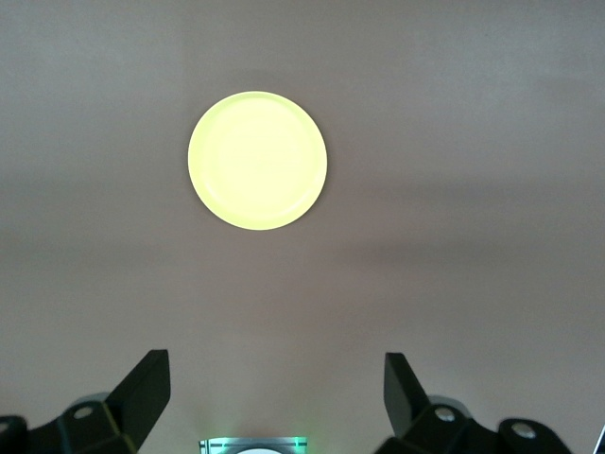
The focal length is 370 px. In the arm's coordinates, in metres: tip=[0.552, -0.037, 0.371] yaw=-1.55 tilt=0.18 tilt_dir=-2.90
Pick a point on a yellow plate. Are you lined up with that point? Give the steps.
Yellow plate: pixel (257, 148)
Where the gripper would land: (283, 194)
Error right in the image ≈ -0.033 m
Error up in the image ≈ 0.065 m
Image right, in the arm's axes = (cos(yaw), sin(yaw)) = (cos(-1.55), sin(-1.55)) = (0.021, -1.000)
Image up, in the arm's axes = (-sin(yaw), cos(yaw)) = (1.000, 0.021)
Move = error right × image right + error up × image up = -0.033 × (0.021, -1.000) + 0.065 × (1.000, 0.021) = (0.064, 0.034) m
New position = tip + move = (0.552, -0.037) + (0.064, 0.034) = (0.616, -0.003) m
Length of the move = √(0.064² + 0.034²) = 0.072 m
Lined up (within 0.02 m)? 0.072 ≥ 0.02, so no
